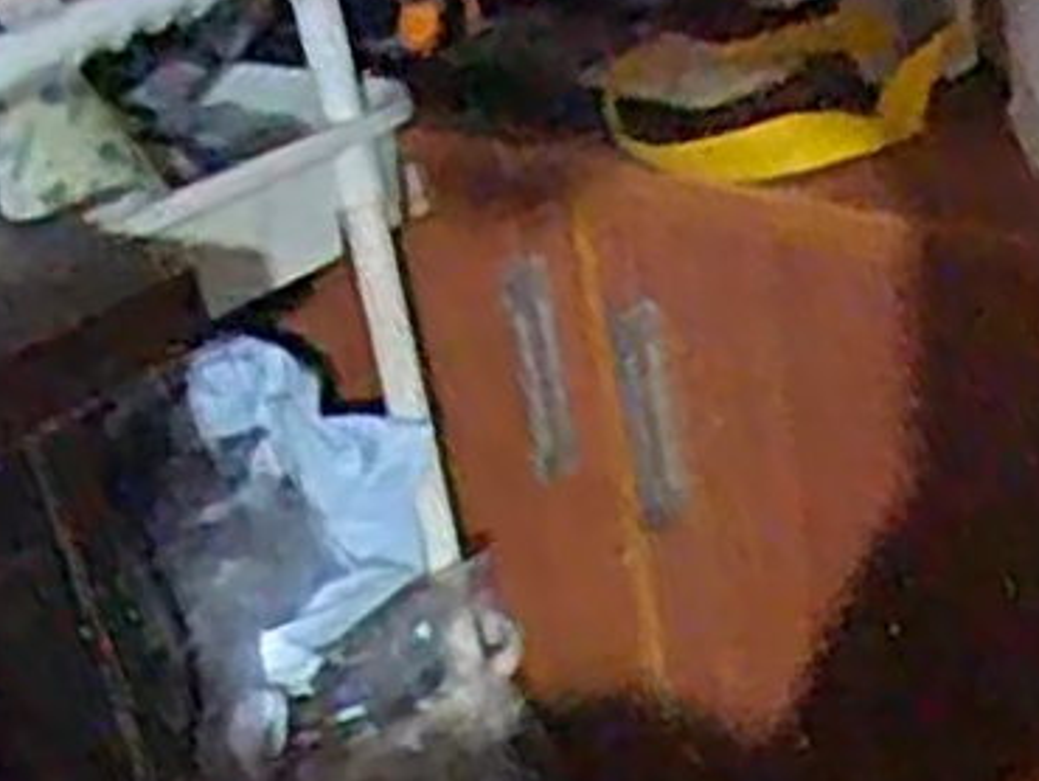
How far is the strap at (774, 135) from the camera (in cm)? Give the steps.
Endpoints: (612, 138), (970, 33)
Physical span ≈ 15.3 cm
Span in the image = √((970 - 612)² + (138 - 33)²) = 373 px
Focal length ≈ 2050 px
Distance from the camera = focal length × physical span / span in the image = 2050 × 15.3 / 373 = 84.1 cm
